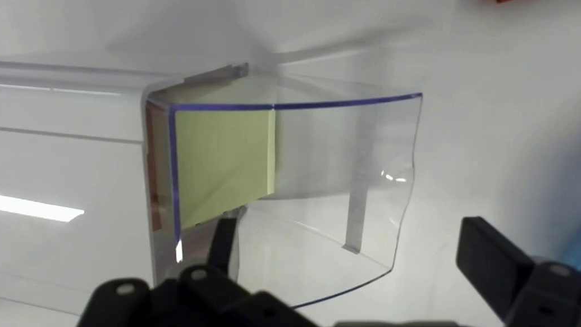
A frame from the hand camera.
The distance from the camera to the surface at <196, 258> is 217 millimeters.
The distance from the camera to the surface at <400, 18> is 244 millimeters.
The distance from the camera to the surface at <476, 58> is 243 millimeters.
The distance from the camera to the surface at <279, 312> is 90 millimeters.
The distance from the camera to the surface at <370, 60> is 255 millimeters.
